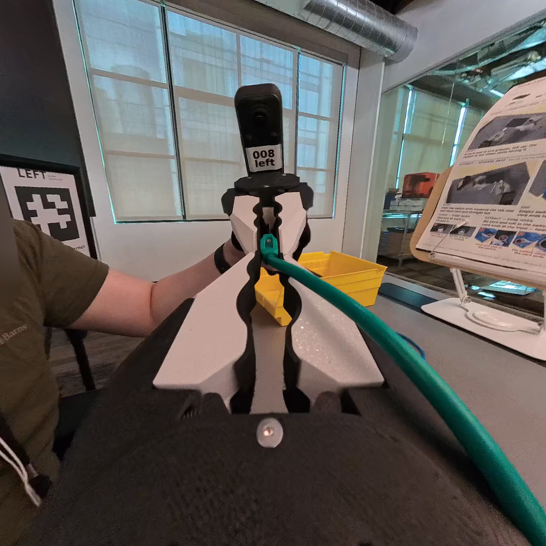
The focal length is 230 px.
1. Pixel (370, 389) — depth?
approx. 0.06 m
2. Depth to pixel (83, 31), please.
approx. 2.04 m
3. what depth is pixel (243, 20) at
approx. 2.46 m
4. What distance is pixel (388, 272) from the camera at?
approx. 3.31 m
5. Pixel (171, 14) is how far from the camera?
approx. 2.26 m
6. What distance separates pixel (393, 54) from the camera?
approx. 2.66 m
